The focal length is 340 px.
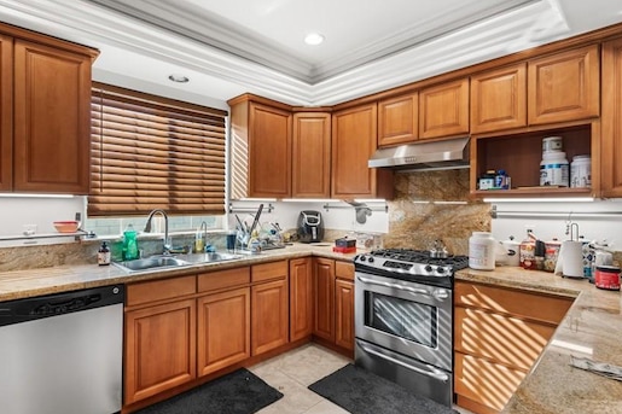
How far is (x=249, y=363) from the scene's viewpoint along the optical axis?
2898mm

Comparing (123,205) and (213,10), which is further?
(123,205)

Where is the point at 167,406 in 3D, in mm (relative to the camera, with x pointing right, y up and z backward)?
(-986, -1358, -2319)

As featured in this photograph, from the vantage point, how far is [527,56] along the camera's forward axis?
236cm

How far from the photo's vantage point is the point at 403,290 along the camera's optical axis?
8.58 feet

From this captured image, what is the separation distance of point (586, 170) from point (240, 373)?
9.45ft

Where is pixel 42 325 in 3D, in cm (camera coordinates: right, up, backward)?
(-146, -64, -181)

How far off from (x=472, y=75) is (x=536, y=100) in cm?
49

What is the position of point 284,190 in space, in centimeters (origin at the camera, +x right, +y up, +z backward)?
(-28, 18, -352)

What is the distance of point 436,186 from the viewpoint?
10.3 feet

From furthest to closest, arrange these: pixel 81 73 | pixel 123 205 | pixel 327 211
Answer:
pixel 327 211
pixel 123 205
pixel 81 73

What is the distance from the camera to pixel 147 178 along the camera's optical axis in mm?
2934

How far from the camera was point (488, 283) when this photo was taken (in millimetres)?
2264

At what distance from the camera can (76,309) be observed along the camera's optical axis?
1.92 m

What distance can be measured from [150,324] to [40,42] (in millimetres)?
1907

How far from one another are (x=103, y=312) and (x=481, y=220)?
9.38 feet

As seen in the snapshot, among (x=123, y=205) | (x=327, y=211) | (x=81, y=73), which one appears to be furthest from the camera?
(x=327, y=211)

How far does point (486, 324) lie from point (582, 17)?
190cm

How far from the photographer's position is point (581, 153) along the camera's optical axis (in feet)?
7.95

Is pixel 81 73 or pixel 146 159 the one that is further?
pixel 146 159

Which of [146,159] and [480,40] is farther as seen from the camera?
[146,159]

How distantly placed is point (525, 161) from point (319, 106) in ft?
6.42

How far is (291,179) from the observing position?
358 centimetres
